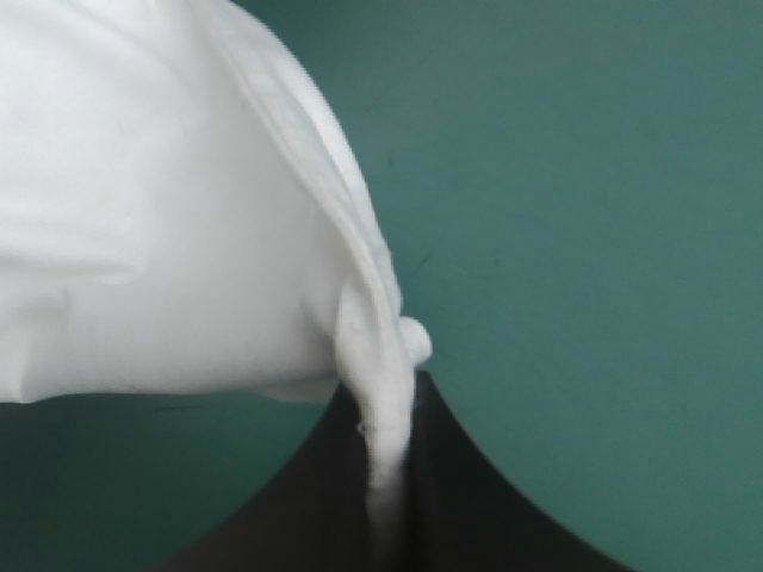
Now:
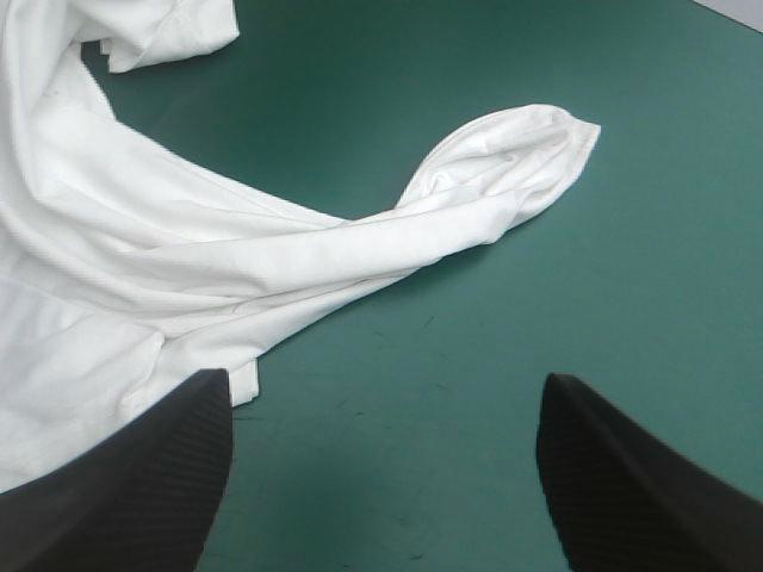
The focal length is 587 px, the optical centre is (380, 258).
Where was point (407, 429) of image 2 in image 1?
hidden
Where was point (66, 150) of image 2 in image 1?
out of view
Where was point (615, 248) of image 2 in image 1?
[703, 130]
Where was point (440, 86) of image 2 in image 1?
out of view
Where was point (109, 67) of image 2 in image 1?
out of view
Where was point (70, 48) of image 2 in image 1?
out of view
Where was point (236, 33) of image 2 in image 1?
out of view
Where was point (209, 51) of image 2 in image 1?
out of view
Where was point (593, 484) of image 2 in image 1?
on the gripper
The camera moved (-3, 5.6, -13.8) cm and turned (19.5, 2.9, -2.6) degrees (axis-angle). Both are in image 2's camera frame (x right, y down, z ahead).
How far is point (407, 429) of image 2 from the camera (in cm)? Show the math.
Same point in image 1: hidden, so can't triangulate
Depth ≈ 39.2 cm
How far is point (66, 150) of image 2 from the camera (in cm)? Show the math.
Same point in image 1: out of view, so can't triangulate
Depth ≈ 43.0 cm
